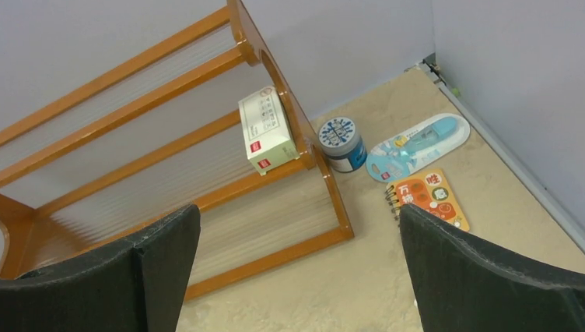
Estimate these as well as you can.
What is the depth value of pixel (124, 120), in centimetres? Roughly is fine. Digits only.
36

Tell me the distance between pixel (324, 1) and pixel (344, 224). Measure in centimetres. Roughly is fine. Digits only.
32

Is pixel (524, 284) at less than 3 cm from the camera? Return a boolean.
false

